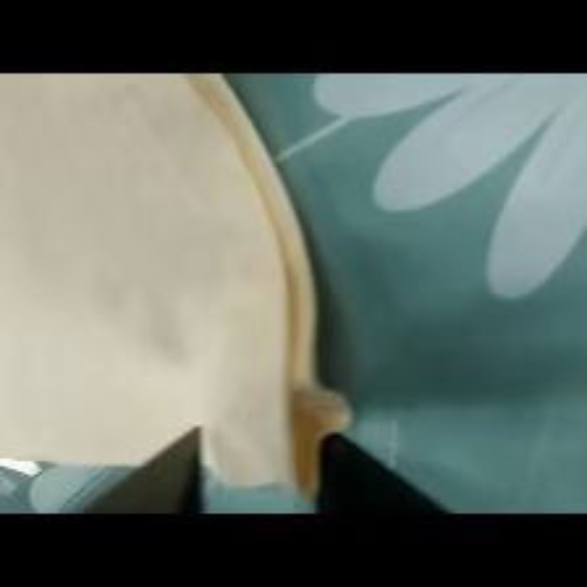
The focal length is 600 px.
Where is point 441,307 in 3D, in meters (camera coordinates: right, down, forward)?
(0.041, -0.004, 0.131)

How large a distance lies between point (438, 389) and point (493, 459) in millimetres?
25

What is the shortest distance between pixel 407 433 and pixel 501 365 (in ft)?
0.122

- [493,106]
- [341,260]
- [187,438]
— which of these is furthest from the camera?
[187,438]

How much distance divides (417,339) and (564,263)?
37 millimetres

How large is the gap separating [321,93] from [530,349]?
0.070 m

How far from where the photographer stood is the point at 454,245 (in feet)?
0.398

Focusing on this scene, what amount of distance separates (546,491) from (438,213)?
0.082 m

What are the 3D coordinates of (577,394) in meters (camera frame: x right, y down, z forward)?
(0.070, 0.015, 0.131)

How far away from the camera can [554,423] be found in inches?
5.45

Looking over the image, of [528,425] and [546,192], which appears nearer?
[546,192]

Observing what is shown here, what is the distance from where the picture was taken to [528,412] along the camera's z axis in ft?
0.459

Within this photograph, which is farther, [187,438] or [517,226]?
[187,438]

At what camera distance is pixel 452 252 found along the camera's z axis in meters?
0.122

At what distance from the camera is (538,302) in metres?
0.121

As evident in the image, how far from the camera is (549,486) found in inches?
5.95

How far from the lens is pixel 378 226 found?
125 mm

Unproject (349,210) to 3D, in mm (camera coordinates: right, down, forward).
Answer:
(20, -24, 126)

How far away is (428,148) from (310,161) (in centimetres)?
2.3

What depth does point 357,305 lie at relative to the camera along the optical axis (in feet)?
0.459

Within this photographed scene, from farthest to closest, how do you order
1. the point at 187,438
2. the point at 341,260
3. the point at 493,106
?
the point at 187,438
the point at 341,260
the point at 493,106

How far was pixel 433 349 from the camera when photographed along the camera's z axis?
141 mm

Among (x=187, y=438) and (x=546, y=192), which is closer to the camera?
(x=546, y=192)
